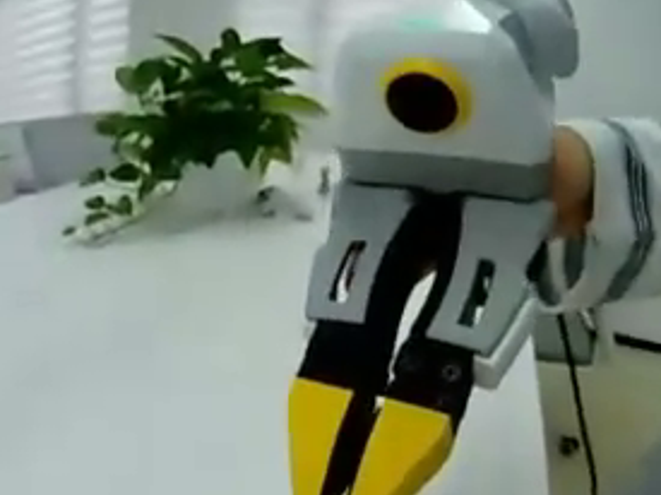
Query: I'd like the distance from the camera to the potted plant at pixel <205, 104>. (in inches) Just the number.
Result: 31.7
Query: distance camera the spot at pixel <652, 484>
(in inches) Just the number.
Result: 8.0
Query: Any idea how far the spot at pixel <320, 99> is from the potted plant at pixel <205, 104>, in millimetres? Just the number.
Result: 1832
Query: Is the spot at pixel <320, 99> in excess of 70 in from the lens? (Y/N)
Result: Y
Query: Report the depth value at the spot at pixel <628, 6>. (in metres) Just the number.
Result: 1.951
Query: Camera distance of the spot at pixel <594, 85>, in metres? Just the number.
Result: 2.109
